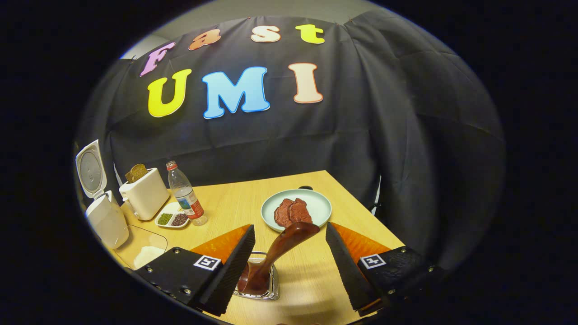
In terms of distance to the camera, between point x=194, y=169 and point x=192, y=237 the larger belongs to point x=194, y=169.
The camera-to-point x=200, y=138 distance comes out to 640 millimetres.
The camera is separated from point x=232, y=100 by 623 millimetres.
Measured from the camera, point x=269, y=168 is 771 millimetres away.
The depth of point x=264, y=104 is 664 millimetres.
